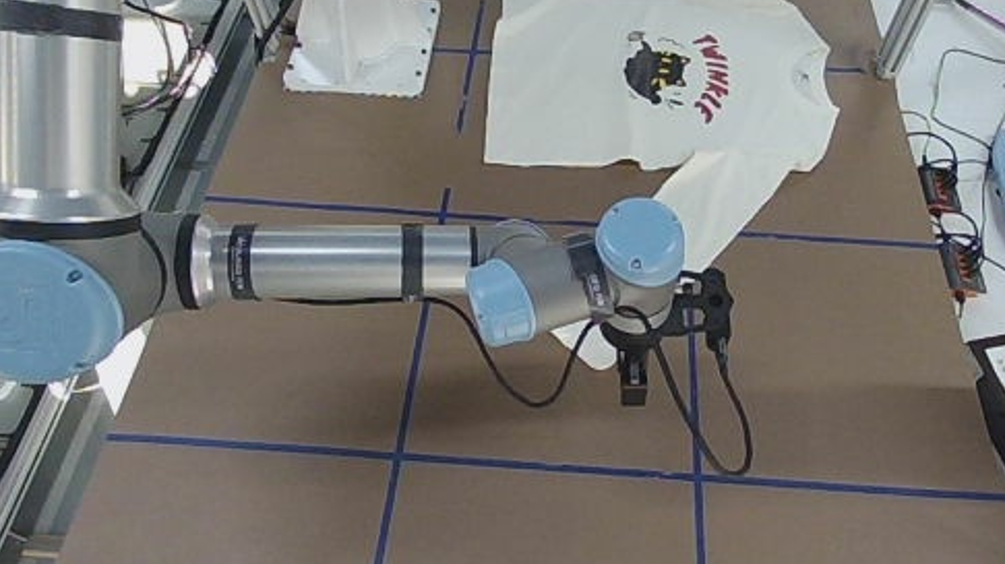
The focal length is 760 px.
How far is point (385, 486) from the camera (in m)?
1.00
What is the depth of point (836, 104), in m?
1.40
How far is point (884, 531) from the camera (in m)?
0.96
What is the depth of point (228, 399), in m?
1.06
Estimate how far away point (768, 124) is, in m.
1.37
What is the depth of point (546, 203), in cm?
126.3
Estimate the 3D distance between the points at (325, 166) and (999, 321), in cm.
115.6
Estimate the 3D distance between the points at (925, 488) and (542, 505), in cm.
50.0
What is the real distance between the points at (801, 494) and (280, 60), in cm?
116.7
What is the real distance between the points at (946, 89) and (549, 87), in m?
0.83
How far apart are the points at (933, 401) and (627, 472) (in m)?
0.44
